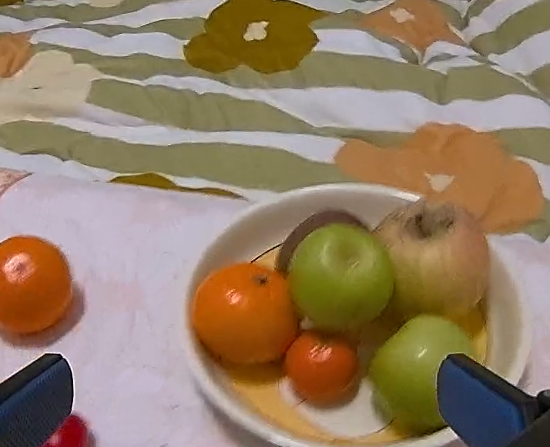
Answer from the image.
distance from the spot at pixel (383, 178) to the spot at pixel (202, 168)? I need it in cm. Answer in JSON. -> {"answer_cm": 24.4}
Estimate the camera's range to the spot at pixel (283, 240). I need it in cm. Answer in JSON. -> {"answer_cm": 38.7}
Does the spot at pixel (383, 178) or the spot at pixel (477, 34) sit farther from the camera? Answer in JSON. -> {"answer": "spot at pixel (477, 34)"}
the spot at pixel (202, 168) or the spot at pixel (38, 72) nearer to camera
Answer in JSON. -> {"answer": "spot at pixel (202, 168)"}
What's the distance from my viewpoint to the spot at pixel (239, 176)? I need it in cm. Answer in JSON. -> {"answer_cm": 75.9}
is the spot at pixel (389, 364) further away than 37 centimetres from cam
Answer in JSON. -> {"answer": false}
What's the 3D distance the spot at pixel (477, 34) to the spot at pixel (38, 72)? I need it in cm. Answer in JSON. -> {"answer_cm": 88.6}
